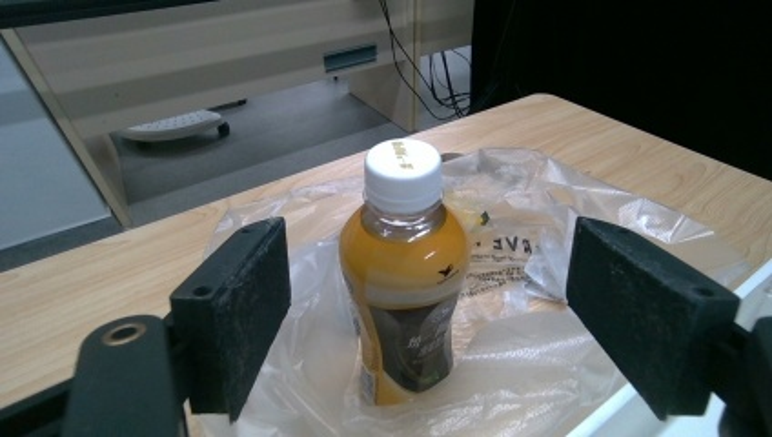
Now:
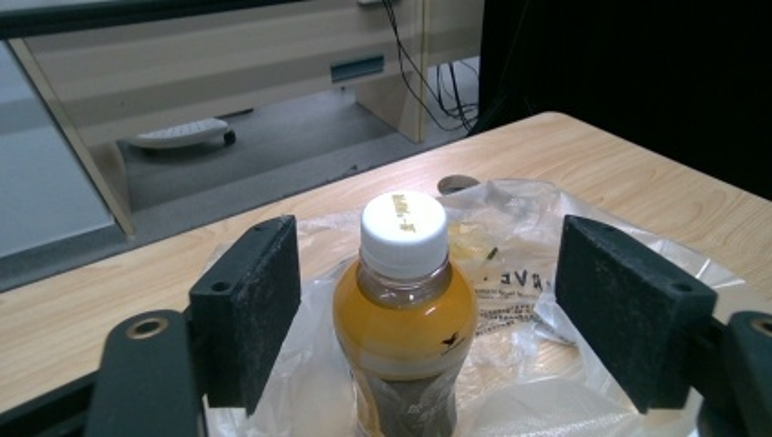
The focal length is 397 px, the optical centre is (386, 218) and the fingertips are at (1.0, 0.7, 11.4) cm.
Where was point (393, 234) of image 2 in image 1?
[394, 171]
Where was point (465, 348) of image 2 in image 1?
[458, 282]
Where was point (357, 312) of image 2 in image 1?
[361, 248]
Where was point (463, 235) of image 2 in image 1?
[456, 200]
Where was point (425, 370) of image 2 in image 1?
[423, 299]
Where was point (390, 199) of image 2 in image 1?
[390, 145]
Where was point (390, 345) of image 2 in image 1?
[392, 275]
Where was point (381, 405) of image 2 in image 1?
[384, 337]
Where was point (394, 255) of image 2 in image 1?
[395, 190]
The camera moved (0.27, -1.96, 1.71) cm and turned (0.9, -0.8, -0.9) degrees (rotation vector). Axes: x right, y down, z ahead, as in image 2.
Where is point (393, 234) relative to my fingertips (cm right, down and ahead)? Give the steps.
Same point in image 1: (394, 171)
Lens distortion: small
Corrected for the turn = (394, 171) rotated by (-0.9, 0.8, 0.9) degrees = (400, 177)
Parallax in y = 177 - 234 = -57 px
Pixels from centre = 177 - 218 = -41 px
Depth = (focal length * move down - pixels from centre * move ahead) / parallax = (397 * (-1.96) - (-41) * 1.71) / (-57) = (-778.12 - (-70.11)) / (-57) = -708.01 / (-57) = 12.4 cm
Right of the camera = (x - centre x) * depth / focal length = (393 - 386) * 12.4 / 397 = 0.2 cm
Down from the camera = (y - centre y) * depth / focal length = (234 - 218) * 12.4 / 397 = 0.5 cm
From the fingertips = (right, down, depth) - fingertips = (0.2, 0.5, 12.4) - (1.0, 0.7, 11.4) = (-0.8, -0.2, 1.0) cm
Between the fingers? maybe
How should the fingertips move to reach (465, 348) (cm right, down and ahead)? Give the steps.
Same point in image 1: (458, 282)
Lens distortion: small
Corrected for the turn = (458, 282) rotated by (-0.9, 0.8, 0.9) degrees = (463, 290)
Parallax in y = 290 - 348 = -58 px
Pixels from centre = 290 - 218 = 72 px
Depth = (focal length * move down - pixels from centre * move ahead) / parallax = (397 * (-1.96) - 72 * 1.71) / (-58) = (-778.12 - 123.12) / (-58) = -901.24 / (-58) = 15.5 cm
Right of the camera = (x - centre x) * depth / focal length = (465 - 386) * 15.5 / 397 = 3.1 cm
Down from the camera = (y - centre y) * depth / focal length = (348 - 218) * 15.5 / 397 = 5.1 cm
From the fingertips = (right, down, depth) - fingertips = (3.1, 5.1, 15.5) - (1.0, 0.7, 11.4) = (2.1, 4.4, 4.1) cm
Between the fingers? no
